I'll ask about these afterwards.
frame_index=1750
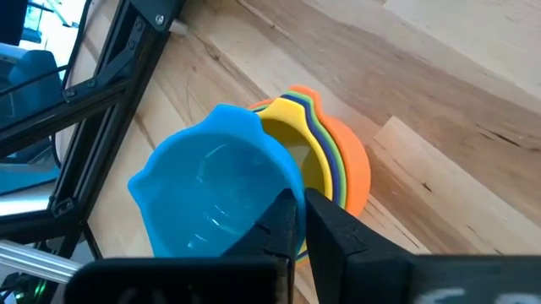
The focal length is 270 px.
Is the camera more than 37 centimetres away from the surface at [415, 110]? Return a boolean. False
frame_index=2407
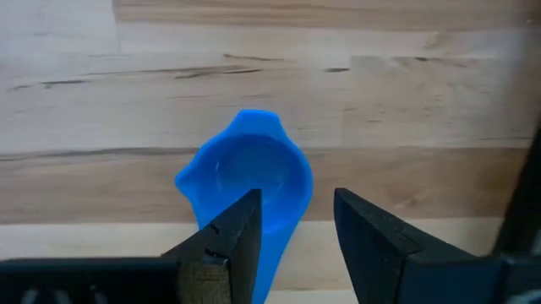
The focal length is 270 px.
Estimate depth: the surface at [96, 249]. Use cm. 15.5 centimetres
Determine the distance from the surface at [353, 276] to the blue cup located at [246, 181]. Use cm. 6.6 centimetres
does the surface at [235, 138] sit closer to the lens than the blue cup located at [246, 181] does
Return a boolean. True
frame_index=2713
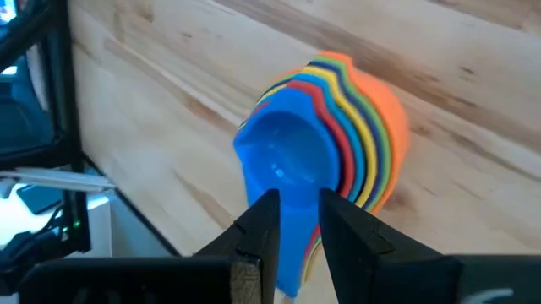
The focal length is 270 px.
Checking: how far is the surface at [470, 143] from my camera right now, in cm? 14.7 centimetres
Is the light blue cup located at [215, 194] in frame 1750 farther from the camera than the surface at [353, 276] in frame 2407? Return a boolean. True
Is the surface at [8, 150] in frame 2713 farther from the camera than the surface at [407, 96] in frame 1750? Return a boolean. True
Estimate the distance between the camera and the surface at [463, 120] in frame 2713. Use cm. 14.5 centimetres
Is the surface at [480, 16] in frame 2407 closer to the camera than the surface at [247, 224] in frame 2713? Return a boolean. False
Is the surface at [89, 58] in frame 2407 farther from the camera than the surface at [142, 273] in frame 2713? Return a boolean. True
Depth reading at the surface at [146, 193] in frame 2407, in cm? 14.4 centimetres
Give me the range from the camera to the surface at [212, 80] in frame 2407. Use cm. 12.5 centimetres
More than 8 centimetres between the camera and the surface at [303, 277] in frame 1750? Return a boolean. True
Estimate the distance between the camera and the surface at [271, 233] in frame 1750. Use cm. 6.8 centimetres
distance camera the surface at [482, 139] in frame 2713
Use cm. 14.3 centimetres
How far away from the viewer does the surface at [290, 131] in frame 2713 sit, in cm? 13.0 centimetres
